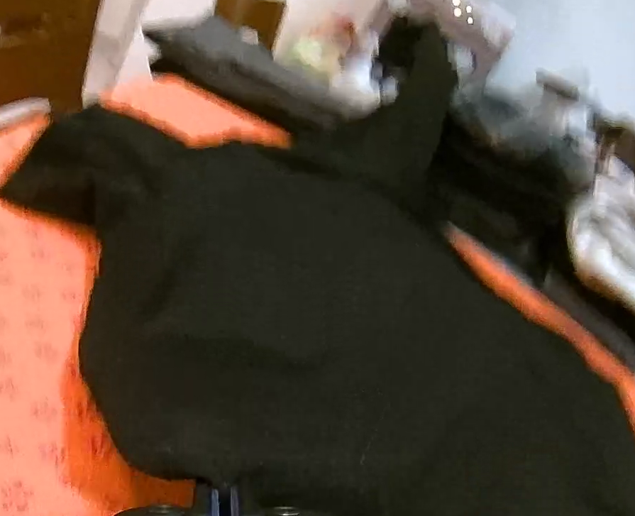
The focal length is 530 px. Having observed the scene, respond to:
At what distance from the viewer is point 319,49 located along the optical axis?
1155 mm

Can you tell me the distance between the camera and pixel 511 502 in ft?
0.926

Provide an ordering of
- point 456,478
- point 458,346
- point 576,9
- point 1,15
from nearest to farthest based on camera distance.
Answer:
1. point 456,478
2. point 458,346
3. point 1,15
4. point 576,9

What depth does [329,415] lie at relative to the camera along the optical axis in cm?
25.1

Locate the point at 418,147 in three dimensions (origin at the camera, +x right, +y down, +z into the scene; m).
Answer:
(0.115, -0.125, 0.582)

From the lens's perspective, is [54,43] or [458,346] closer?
[458,346]

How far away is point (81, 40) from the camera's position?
2.034ft

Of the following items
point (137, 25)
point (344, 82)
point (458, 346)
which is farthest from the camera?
point (137, 25)

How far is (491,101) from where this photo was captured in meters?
0.641

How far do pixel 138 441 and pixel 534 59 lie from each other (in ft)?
4.362

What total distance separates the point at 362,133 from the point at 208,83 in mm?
196

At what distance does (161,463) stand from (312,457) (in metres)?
0.074

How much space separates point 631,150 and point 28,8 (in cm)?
79.5

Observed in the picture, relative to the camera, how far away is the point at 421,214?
1.777 ft

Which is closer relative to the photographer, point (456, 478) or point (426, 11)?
point (456, 478)

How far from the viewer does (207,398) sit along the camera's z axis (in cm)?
21.3

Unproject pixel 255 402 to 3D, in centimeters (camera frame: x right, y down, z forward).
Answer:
(-2.7, 6.4, 22.9)

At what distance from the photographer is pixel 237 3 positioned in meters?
0.879

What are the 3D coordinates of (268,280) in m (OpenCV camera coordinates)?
(-0.030, 0.013, 0.321)

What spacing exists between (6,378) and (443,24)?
1.071 m

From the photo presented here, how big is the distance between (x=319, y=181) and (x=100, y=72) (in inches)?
111.40

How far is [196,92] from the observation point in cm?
60.6

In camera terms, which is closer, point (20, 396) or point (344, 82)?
point (20, 396)
